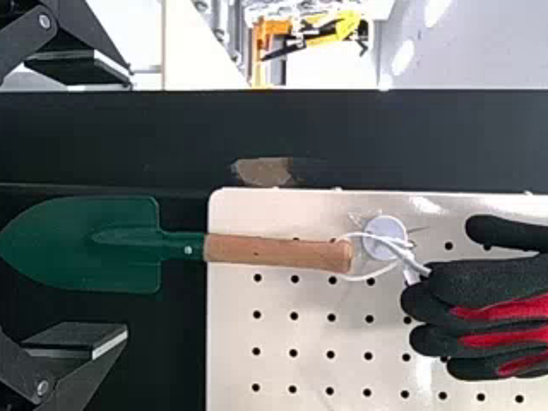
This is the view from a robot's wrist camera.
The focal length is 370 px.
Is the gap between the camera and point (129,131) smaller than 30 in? Yes.
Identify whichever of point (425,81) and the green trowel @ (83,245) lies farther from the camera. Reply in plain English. For point (425,81) versus the green trowel @ (83,245), the deeper object is point (425,81).
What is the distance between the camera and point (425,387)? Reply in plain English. Looking through the camera, point (425,387) is about 277 mm away.
